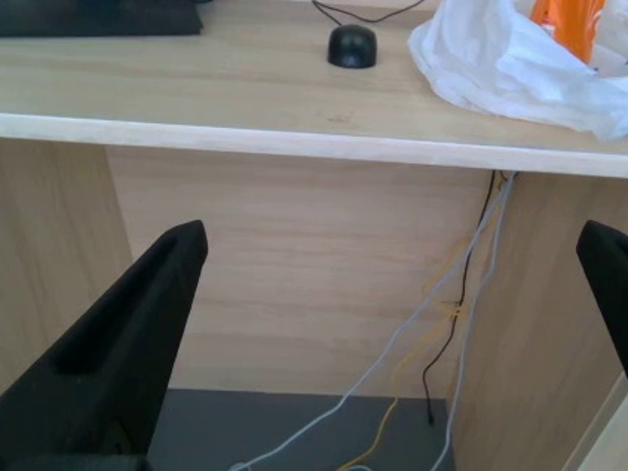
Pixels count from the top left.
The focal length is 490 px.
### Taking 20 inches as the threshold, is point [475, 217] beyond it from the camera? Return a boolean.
True

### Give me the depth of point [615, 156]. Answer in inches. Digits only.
14.4

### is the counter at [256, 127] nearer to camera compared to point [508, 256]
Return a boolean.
True

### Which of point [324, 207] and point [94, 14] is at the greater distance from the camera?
point [324, 207]

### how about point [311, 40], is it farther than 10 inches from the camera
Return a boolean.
True

